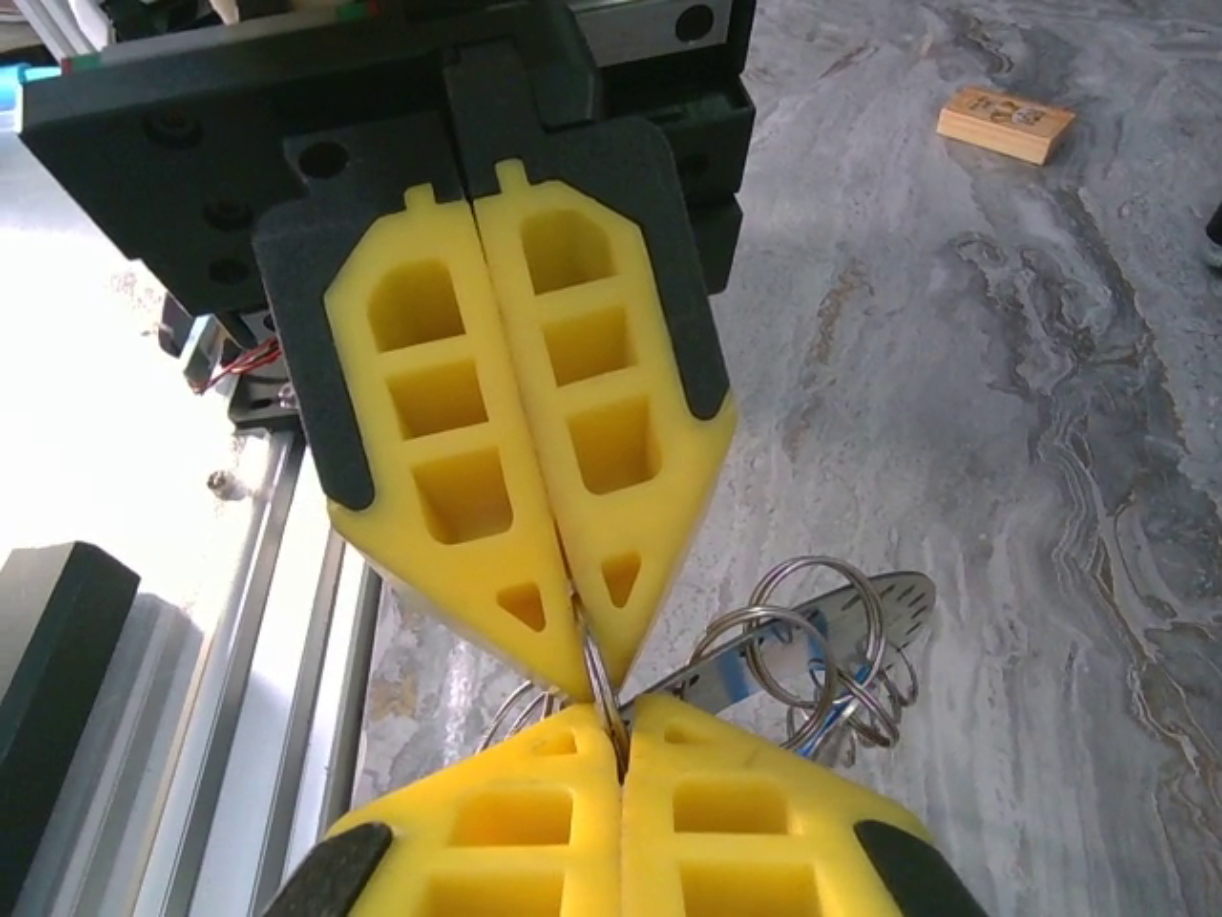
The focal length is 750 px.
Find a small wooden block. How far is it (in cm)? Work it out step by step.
Pixel: (1012, 125)
Edge pixels: (944, 108), (1060, 139)
Size in the image = sqrt((1060 - 944)**2 + (139 - 108)**2) = 120 px
True size ~ 6.1 cm
Distance = focal length * true size / size in the image = 750 * 6.1 / 120 = 38.1 cm
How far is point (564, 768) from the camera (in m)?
0.074
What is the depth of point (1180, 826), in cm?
20.6
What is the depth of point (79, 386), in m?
0.390
